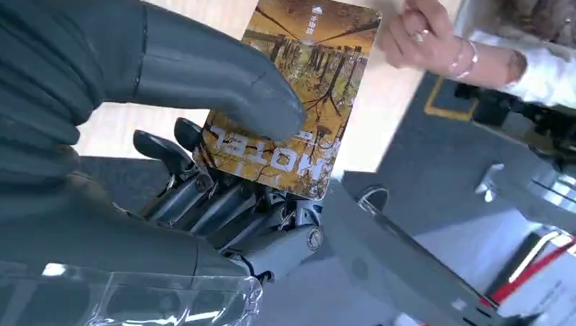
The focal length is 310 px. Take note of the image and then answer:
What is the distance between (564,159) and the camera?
177.6 cm

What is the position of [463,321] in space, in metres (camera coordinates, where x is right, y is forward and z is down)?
(0.585, 1.011, 0.529)

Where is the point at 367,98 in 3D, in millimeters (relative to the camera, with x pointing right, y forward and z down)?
(111, 437, -90)

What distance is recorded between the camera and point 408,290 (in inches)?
46.55

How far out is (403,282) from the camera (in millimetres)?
1209

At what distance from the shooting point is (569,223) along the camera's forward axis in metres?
2.571

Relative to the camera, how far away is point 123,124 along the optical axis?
277 millimetres

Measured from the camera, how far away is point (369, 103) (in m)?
0.443

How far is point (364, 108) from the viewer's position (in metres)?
0.442

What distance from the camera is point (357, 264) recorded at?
1409 millimetres

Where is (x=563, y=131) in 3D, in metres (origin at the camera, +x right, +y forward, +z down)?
(1.595, 1.761, -0.183)

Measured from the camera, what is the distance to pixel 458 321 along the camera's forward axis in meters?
1.012
